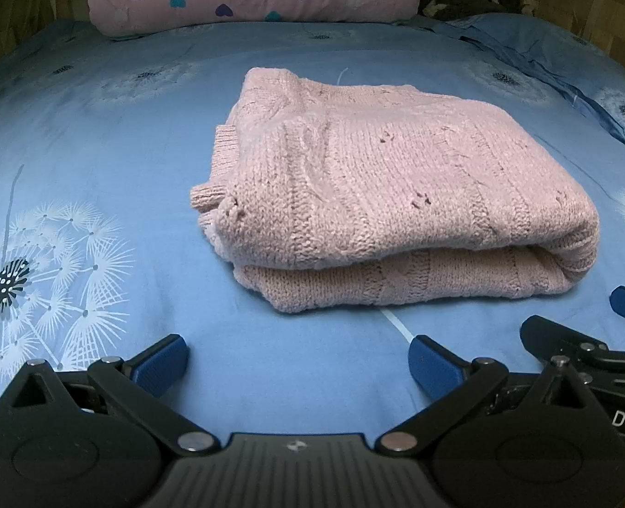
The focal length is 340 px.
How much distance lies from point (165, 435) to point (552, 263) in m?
0.190

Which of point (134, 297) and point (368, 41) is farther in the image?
point (368, 41)

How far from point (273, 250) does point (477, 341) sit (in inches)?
4.25

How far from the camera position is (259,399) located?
0.434ft

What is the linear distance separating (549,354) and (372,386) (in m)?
0.084

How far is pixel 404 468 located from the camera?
5.2 cm

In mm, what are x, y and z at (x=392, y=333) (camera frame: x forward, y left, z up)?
(155, -37, -37)

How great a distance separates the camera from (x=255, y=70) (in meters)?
0.246

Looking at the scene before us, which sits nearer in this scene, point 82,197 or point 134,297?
point 134,297

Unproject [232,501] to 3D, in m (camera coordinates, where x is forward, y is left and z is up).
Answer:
(0.044, 0.012, -0.039)

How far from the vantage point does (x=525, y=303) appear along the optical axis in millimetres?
166

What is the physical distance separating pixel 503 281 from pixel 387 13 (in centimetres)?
83.7

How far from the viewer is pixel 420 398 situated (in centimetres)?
13.3

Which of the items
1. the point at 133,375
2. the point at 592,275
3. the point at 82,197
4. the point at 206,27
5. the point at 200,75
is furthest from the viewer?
the point at 206,27

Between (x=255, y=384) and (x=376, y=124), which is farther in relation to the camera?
(x=376, y=124)

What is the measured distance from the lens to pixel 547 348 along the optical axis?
12.7cm

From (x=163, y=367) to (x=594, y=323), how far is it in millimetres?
231

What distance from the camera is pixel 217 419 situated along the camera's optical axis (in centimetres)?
12.5

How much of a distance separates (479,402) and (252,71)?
0.266 metres

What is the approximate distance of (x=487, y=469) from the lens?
0.154ft

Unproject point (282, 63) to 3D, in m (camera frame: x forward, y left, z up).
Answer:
(0.438, 0.040, 0.272)

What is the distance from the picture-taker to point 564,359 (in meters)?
0.086

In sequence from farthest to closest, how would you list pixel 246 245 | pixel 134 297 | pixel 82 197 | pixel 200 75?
1. pixel 200 75
2. pixel 82 197
3. pixel 134 297
4. pixel 246 245
